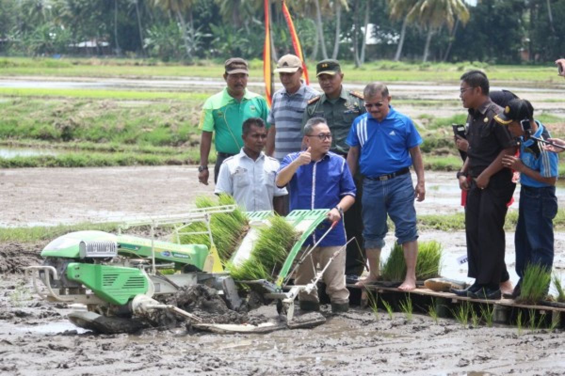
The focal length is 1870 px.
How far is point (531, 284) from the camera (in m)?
14.012
